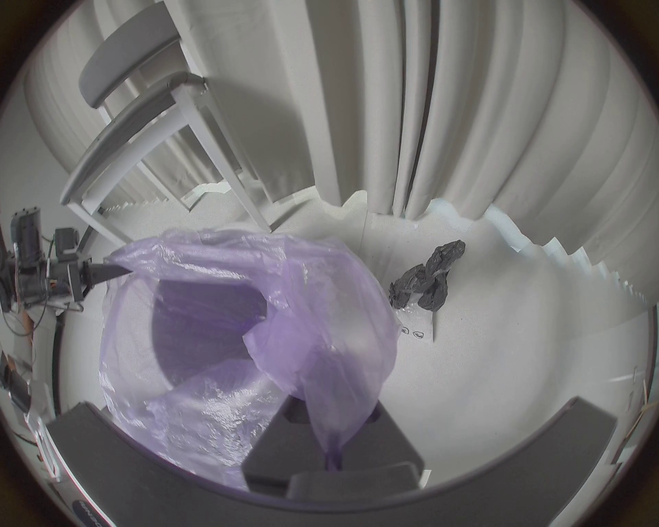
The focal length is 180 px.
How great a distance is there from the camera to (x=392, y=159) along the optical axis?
12.33 inches

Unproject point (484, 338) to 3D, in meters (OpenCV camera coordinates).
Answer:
(0.349, 0.167, 0.304)

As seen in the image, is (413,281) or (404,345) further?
(404,345)

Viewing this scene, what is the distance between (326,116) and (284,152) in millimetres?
193

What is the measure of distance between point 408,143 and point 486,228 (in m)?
0.38

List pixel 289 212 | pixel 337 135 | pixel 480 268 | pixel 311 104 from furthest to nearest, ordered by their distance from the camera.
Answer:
pixel 289 212
pixel 480 268
pixel 337 135
pixel 311 104

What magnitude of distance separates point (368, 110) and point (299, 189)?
317mm

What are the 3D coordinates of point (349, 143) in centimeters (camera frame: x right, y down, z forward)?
(4.6, -27.5, 35.7)

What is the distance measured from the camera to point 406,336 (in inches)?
13.41

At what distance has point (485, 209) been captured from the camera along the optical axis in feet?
1.23

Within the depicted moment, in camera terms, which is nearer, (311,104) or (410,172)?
(311,104)

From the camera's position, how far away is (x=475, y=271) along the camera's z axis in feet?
1.23

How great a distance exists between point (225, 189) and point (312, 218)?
19.42 inches

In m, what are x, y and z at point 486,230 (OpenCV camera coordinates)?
(0.465, -0.099, 0.417)

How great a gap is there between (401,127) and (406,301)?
315mm

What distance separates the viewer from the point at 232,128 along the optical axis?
0.32 meters

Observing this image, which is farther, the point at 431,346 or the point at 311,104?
the point at 431,346

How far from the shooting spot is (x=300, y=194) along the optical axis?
57.1 cm

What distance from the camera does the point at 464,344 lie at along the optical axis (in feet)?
1.01

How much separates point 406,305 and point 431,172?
27.6cm

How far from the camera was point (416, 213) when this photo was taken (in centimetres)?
41.8

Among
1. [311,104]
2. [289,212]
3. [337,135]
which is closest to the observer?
[311,104]

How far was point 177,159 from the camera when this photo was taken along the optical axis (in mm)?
557
